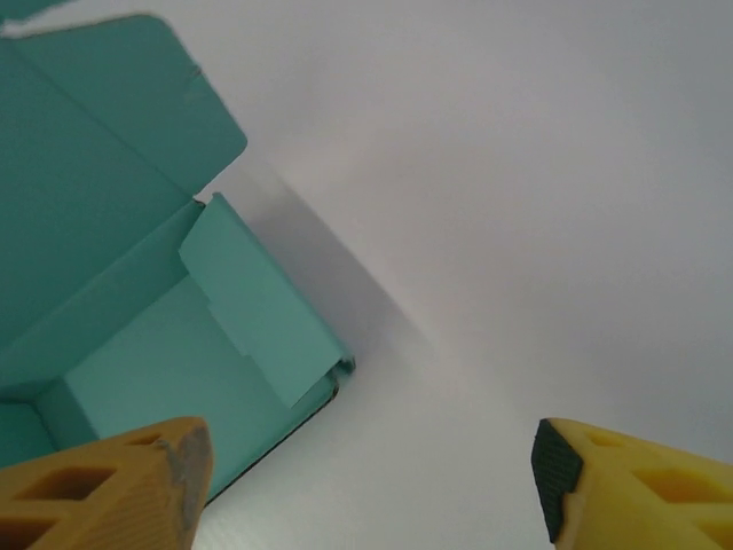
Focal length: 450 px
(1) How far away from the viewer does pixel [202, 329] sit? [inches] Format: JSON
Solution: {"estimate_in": 9.5}
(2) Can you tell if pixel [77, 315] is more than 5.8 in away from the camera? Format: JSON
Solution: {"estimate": true}
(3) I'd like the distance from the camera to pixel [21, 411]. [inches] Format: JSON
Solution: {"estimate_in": 9.0}
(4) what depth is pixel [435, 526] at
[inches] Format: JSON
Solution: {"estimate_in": 8.1}
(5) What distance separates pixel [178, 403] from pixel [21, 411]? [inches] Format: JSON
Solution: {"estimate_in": 3.2}
